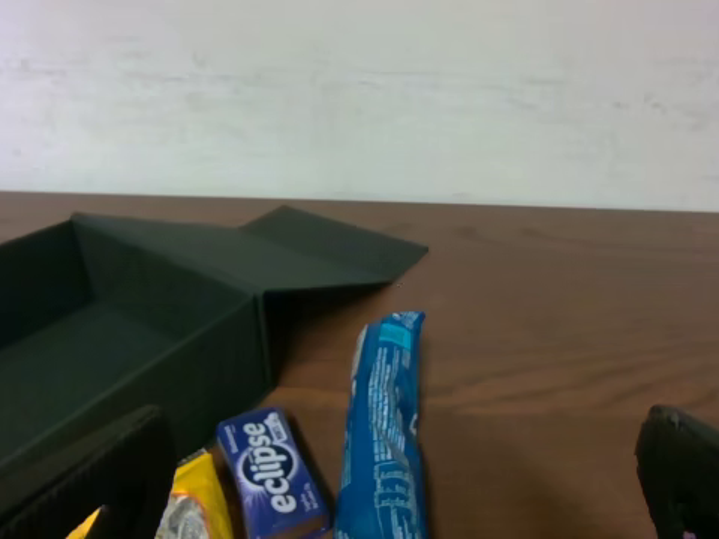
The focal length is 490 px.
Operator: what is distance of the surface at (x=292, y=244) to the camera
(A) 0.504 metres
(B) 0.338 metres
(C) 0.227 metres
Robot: (A) 0.504 metres
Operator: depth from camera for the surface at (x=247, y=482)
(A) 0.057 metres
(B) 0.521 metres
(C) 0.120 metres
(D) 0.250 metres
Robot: (D) 0.250 metres
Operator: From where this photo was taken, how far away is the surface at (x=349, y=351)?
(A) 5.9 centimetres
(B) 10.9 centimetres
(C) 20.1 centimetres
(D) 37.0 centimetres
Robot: (D) 37.0 centimetres
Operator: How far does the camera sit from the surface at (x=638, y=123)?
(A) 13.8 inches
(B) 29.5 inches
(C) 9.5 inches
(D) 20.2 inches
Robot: (D) 20.2 inches
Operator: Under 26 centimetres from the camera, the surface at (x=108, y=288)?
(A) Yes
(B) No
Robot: (B) No
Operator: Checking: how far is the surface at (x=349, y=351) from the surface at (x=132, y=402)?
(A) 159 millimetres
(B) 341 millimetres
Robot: (A) 159 millimetres
